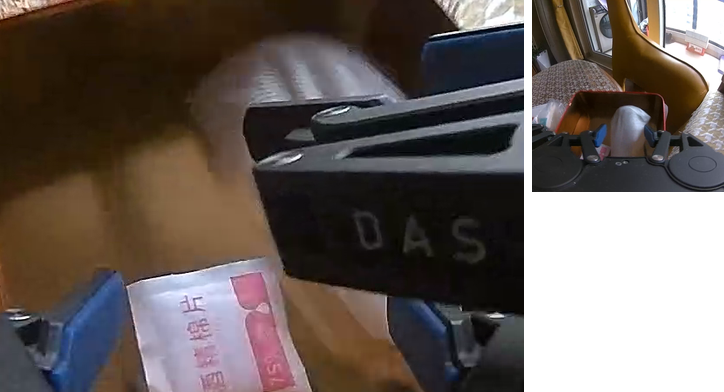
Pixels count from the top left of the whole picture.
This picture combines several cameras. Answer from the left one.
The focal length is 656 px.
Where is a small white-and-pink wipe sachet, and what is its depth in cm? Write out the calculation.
Position in the image: (220, 342)
Edge pixels: (141, 361), (288, 326)
Span in pixels = √((288 − 141)² + (361 − 326)²) = 151 px
Real span ≈ 4.5 cm
Depth = focal length × real span / span in pixels = 656 × 4.5 / 151 = 19.5 cm
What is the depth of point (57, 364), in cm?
9.7
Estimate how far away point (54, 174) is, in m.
0.222
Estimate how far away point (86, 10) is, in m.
0.211
